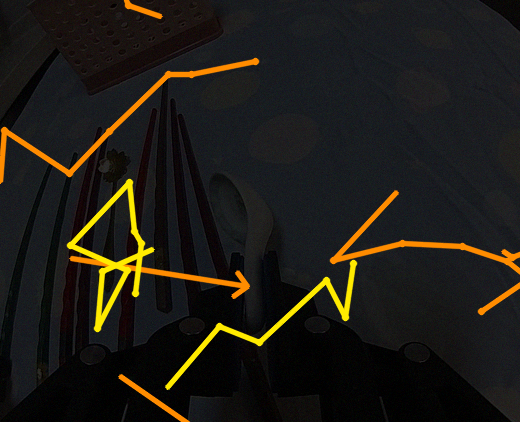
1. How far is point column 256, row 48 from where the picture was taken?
Roughly 28.1 cm.
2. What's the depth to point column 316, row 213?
Roughly 17.6 cm from the viewpoint.
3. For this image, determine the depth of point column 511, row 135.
16.1 cm from the camera.
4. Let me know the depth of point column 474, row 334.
Around 11.8 cm.
